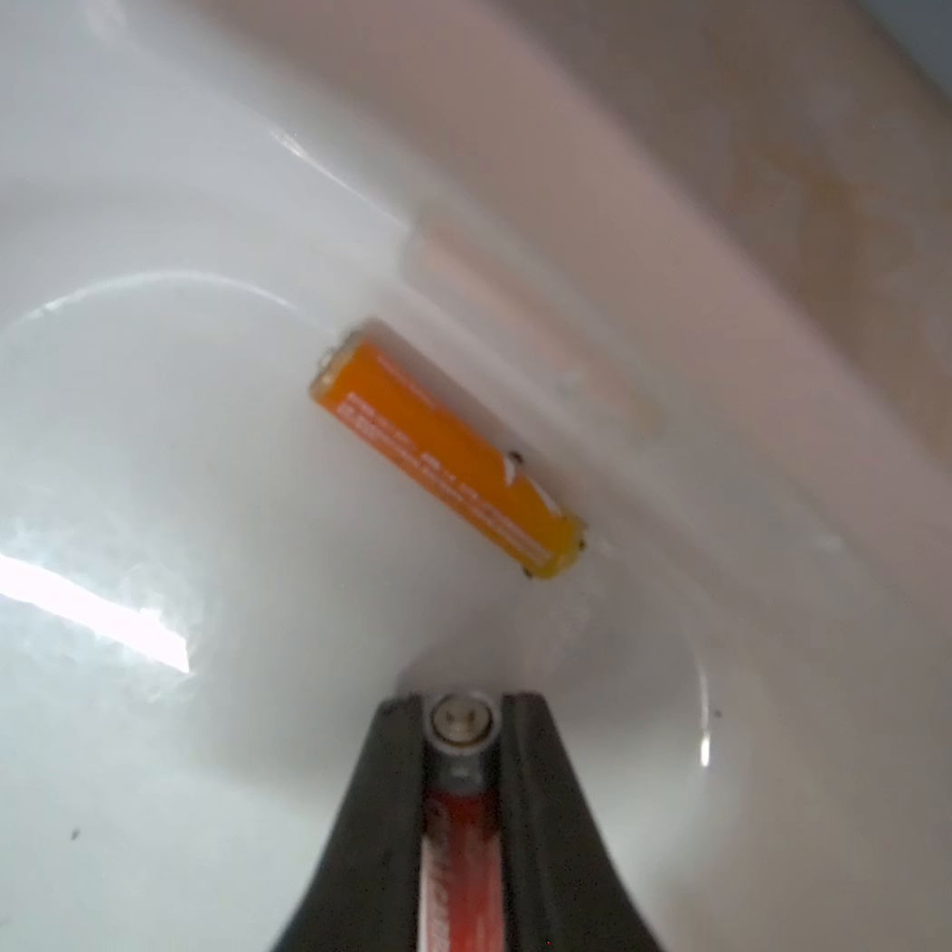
(1) How much is the distance from the orange-red battery located at x=464, y=852 to the orange battery located at x=362, y=389? In centimeters, please.
Solution: 6.0 centimetres.
(2) Tell me the actual length of the orange battery located at x=362, y=389. In centimeters, please.
Solution: 4.5 centimetres.
(3) what depth is the orange battery located at x=362, y=389 at
In centimeters, please.
Solution: 7.8 centimetres.
(4) In this picture, how far from the camera is the orange-red battery located at x=464, y=852? In centimeters, please.
Solution: 8.3 centimetres.
